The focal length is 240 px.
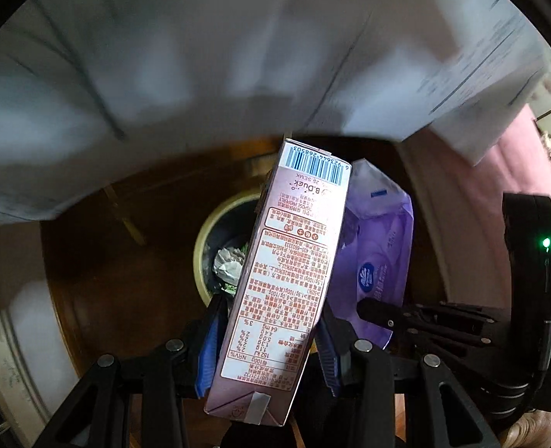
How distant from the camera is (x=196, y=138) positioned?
0.12 metres

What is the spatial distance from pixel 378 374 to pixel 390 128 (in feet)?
0.61

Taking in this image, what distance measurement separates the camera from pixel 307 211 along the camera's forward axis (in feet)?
0.35

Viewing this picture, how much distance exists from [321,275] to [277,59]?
0.09 meters

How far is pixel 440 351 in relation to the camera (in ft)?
0.23

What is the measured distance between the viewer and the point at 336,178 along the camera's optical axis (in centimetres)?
11.3

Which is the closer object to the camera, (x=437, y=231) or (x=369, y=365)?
(x=369, y=365)

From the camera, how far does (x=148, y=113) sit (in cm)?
8.4

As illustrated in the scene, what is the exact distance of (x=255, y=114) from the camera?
0.12 metres

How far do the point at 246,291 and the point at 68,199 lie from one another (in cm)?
13.4

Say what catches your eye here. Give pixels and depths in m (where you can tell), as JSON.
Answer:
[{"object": "bin", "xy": [204, 242], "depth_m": 0.339}, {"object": "white cloth", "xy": [189, 76]}, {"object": "purple wrapper", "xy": [378, 258]}, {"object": "pink strawberry milk carton", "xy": [285, 273], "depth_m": 0.097}]

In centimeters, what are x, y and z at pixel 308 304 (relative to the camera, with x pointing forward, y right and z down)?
(9.6, 1.4, 3.4)

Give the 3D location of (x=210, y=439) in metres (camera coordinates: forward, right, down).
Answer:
(0.462, -0.185, 0.629)

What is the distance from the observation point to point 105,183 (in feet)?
0.40

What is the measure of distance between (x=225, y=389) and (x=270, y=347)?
0.03 metres

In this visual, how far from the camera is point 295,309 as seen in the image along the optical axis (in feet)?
0.31

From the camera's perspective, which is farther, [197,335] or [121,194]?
[121,194]

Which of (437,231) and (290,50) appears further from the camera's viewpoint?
(437,231)
